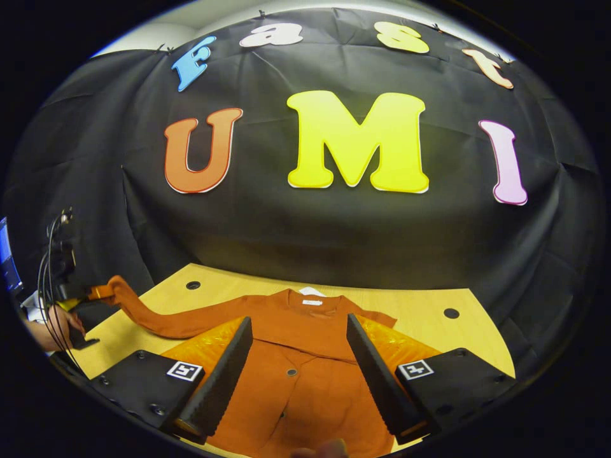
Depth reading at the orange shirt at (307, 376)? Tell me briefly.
Depth: 0.291 m.
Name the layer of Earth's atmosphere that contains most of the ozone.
The stratosphere
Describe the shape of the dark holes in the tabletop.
The dark holes in the tabletop are round.
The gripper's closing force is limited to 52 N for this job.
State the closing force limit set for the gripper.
52 N
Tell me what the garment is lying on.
The garment is lying on a pale wooden table.
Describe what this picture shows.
A fisheye view shows a gripper over an orange long-sleeved garment spread on a wooden table, with colourful letters on a black cloth backdrop and a hand at the left holding a device by one sleeve.
